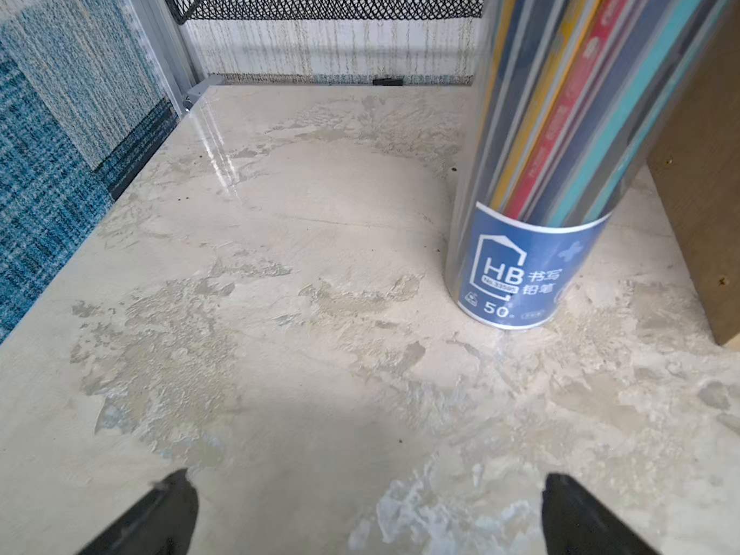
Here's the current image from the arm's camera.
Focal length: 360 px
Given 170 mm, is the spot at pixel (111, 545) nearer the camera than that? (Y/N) Y
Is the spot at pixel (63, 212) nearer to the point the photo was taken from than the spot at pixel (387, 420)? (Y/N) N
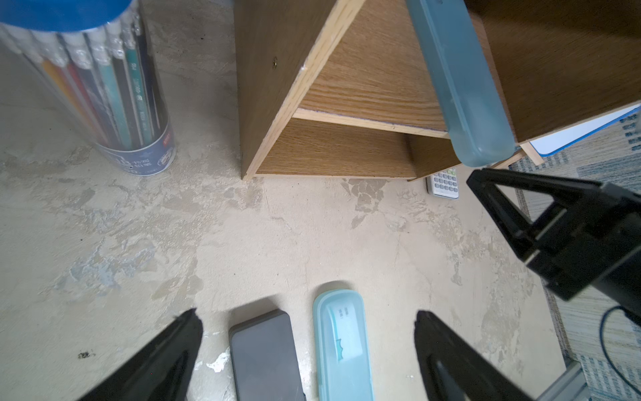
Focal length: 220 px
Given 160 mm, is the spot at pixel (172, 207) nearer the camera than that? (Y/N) N
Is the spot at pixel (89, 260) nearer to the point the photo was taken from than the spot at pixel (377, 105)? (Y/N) N
